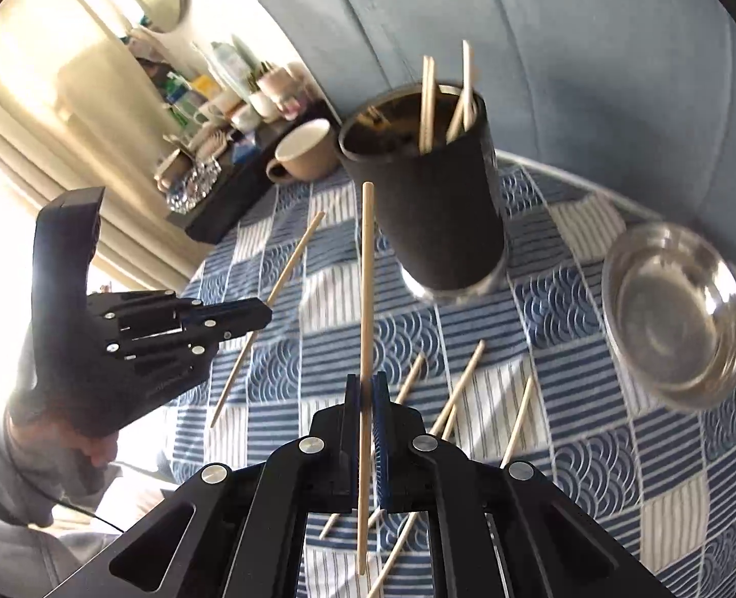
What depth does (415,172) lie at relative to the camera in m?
0.168

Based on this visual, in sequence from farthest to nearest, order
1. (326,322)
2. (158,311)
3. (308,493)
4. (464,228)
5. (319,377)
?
(326,322), (319,377), (464,228), (158,311), (308,493)

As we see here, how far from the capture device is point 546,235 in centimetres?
27.3

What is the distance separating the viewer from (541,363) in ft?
0.735

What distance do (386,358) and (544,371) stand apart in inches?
5.54

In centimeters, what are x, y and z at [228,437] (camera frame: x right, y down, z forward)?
(-15.9, 15.8, 31.0)

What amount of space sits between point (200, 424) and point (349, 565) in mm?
251

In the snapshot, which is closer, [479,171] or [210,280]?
[479,171]

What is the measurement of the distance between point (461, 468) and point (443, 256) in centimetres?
18.8

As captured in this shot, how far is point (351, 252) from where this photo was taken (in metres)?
0.364

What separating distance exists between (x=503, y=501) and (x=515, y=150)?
376mm

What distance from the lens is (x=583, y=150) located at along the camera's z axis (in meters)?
0.239

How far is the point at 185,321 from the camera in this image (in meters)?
0.173

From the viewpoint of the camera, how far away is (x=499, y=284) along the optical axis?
272 millimetres

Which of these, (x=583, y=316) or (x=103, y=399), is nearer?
(x=103, y=399)

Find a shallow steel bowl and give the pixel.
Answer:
[676,319]

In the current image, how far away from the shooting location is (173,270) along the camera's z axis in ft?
3.147

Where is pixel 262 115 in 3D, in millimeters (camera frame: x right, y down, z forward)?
(-215, -380, 541)
